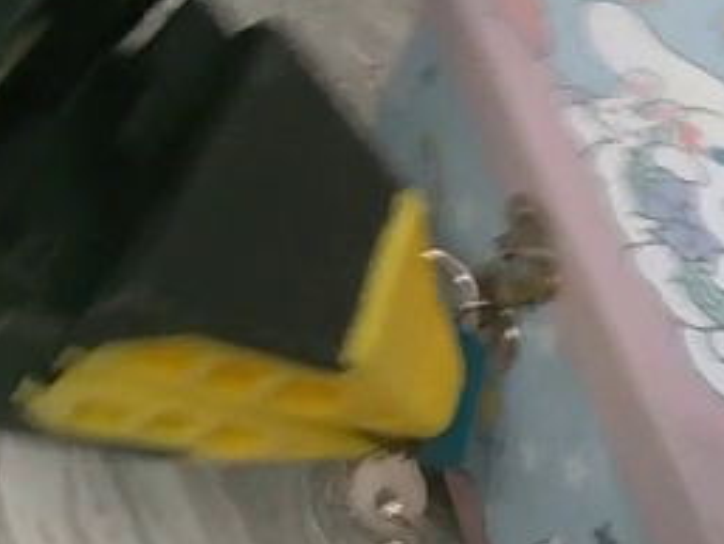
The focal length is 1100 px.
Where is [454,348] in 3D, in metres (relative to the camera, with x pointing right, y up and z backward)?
(0.017, -0.014, -0.198)

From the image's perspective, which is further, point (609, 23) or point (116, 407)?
point (609, 23)

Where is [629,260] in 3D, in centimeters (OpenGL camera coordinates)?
(4.8, 0.2, -19.6)

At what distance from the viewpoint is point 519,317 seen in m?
0.206

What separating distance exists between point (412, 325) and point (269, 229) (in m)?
0.033

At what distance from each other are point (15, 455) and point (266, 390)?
4.20 inches

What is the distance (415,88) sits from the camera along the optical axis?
250 mm

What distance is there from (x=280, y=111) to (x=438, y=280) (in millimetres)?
45

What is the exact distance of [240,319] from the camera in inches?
5.93

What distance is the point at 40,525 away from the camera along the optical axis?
0.244 meters

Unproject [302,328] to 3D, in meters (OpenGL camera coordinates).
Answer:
(-0.008, -0.008, -0.158)

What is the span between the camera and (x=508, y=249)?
0.682 feet

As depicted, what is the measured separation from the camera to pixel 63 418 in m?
0.172

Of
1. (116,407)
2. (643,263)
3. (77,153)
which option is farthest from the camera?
(643,263)

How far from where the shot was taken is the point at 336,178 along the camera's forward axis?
0.172 meters

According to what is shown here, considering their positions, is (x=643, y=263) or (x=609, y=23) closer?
(x=643, y=263)

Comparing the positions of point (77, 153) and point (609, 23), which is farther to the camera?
point (609, 23)

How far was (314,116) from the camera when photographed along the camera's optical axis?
17.3 centimetres

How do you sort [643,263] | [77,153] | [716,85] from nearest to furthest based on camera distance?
[77,153] → [643,263] → [716,85]

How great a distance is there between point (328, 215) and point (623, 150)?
0.246 ft

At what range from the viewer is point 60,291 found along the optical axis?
0.460ft

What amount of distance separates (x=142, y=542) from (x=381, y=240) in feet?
0.349

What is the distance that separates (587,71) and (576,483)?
0.087 m
